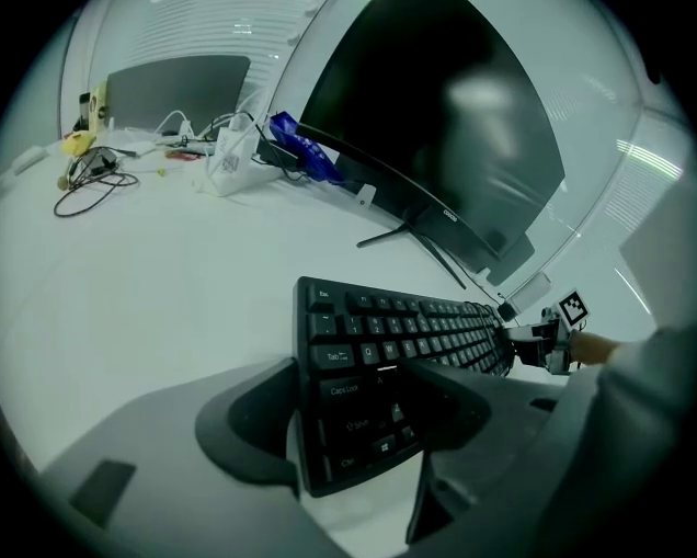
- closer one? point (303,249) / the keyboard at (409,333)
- The keyboard at (409,333) is in front.
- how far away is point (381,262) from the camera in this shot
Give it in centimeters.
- Point (381,262) sits about 26.1 centimeters away.
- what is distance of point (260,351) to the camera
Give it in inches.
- Around 4.1 inches.
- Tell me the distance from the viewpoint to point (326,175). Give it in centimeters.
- I'd estimate 31.0 centimeters.
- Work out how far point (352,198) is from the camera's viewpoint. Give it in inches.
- Estimated at 16.0 inches.
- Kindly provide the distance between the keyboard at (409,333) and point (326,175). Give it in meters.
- Close to 0.331 meters.
